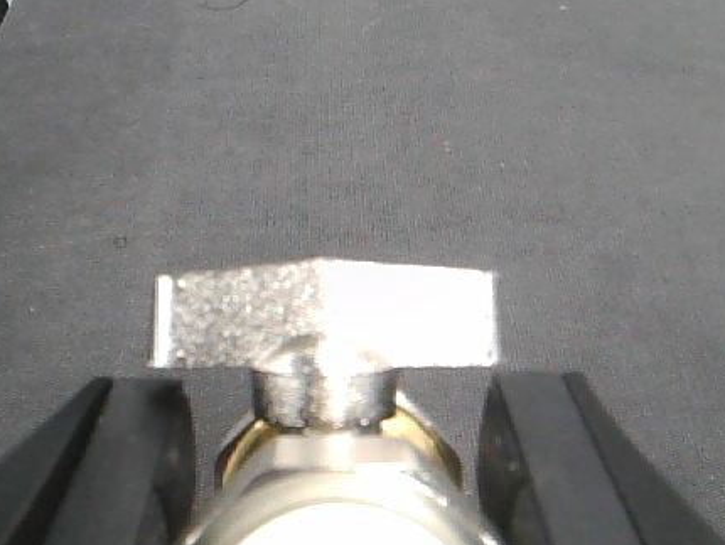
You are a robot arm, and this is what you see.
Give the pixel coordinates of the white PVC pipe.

No white PVC pipe in view.

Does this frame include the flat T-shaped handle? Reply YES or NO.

YES.

